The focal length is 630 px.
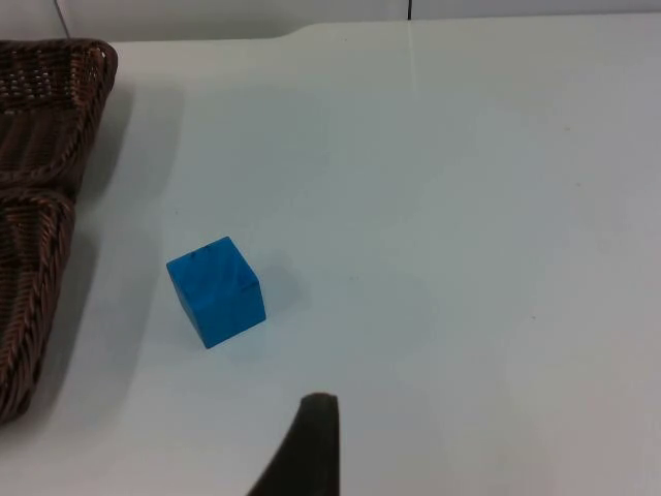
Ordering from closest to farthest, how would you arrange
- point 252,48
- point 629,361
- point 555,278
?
point 629,361, point 555,278, point 252,48

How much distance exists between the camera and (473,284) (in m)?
0.48

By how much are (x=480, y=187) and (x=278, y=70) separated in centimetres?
26.1

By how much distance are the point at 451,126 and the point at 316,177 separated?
0.471 feet

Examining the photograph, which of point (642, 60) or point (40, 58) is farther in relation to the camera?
point (642, 60)

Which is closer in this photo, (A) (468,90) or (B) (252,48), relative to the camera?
(A) (468,90)

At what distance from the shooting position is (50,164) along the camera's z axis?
0.48 meters

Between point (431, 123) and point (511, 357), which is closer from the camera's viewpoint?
point (511, 357)

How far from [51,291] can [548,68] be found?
521 millimetres

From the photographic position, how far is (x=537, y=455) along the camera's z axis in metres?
0.40

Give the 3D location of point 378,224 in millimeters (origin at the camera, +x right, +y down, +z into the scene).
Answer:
(41, -34, 524)

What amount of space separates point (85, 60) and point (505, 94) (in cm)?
40.3

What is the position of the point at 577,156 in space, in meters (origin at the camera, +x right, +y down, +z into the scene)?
(0.222, -0.098, 0.567)

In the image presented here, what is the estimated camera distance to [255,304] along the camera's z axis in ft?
1.46

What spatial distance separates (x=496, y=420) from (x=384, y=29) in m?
0.47

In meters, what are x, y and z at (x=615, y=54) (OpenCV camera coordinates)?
(0.299, -0.222, 0.665)

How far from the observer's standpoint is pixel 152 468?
0.40 metres

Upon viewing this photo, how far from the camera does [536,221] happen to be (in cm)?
51.9

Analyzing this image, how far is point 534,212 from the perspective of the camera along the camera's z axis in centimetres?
52.6

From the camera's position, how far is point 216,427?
1.360 feet

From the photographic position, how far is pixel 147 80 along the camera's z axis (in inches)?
26.17

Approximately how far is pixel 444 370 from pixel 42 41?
1.540 feet

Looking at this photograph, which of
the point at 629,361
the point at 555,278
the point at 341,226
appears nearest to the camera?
the point at 629,361
